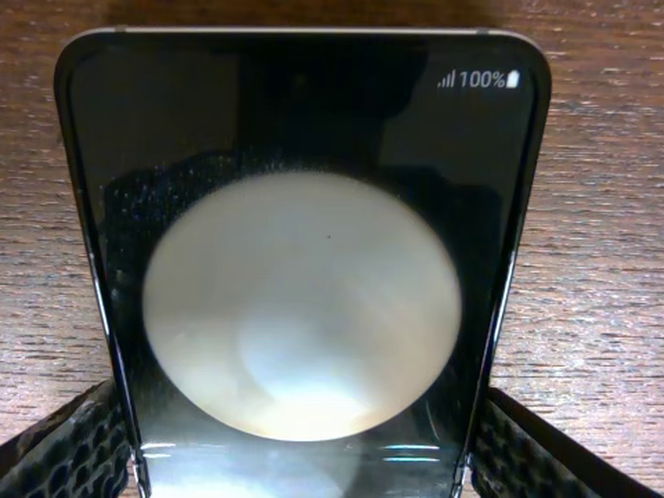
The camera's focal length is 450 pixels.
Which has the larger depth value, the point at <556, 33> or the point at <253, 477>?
The point at <253, 477>.
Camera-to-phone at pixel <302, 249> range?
Approx. 0.075 m.
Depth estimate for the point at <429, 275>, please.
Approx. 0.079 m.
